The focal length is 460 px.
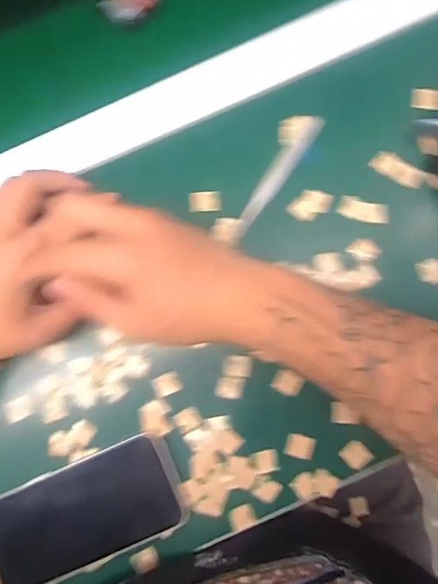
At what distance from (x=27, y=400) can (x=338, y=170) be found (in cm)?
31.9

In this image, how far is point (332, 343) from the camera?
0.914ft

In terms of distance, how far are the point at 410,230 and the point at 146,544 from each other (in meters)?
0.32

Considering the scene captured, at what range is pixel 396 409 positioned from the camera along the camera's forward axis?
278mm

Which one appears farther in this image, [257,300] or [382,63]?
[382,63]

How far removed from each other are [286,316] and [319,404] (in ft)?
0.35

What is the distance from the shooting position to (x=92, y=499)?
0.35 metres

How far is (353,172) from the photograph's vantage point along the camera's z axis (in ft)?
1.30

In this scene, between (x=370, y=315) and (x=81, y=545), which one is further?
(x=81, y=545)

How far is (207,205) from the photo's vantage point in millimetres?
356

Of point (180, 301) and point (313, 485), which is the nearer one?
point (180, 301)

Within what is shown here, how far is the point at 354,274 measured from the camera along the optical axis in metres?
0.35

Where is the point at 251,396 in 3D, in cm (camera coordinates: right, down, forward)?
(2.5, 7.8, 35.1)

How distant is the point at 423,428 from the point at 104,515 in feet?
0.78

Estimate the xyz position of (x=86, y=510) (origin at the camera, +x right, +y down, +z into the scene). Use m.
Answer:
(-0.098, 0.162, 0.355)

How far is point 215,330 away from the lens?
276 millimetres

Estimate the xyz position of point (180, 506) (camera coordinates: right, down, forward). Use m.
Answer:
(-0.028, 0.156, 0.347)

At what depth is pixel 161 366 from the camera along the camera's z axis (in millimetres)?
358

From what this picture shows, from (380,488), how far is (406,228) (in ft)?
0.81

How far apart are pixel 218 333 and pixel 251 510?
157 mm

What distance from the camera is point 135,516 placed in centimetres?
35.2
